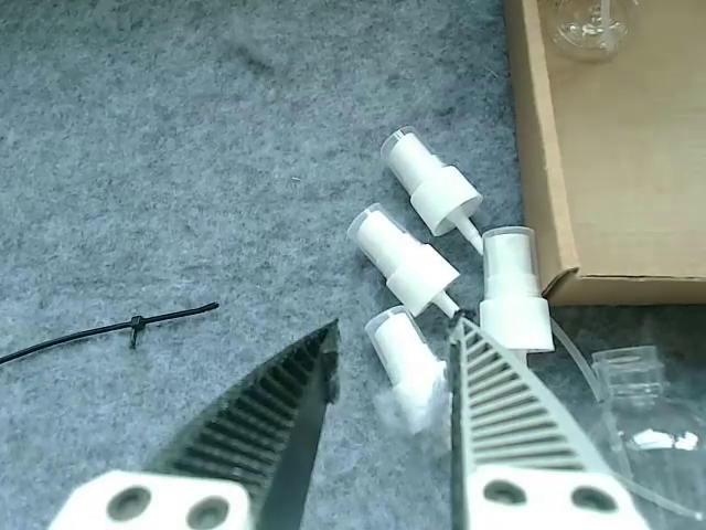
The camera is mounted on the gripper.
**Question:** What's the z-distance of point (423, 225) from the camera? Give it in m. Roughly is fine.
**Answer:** It's 0.20 metres away.

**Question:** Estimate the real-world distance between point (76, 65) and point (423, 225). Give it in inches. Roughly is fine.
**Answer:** The distance is about 8 inches.

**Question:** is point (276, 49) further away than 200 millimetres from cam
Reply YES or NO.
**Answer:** YES

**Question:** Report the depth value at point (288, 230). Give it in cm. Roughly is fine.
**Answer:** Its depth is about 21 centimetres.

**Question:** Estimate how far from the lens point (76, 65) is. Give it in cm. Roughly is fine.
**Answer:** Depth: 25 centimetres.

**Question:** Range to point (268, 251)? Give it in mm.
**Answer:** Somewhere near 206 millimetres.

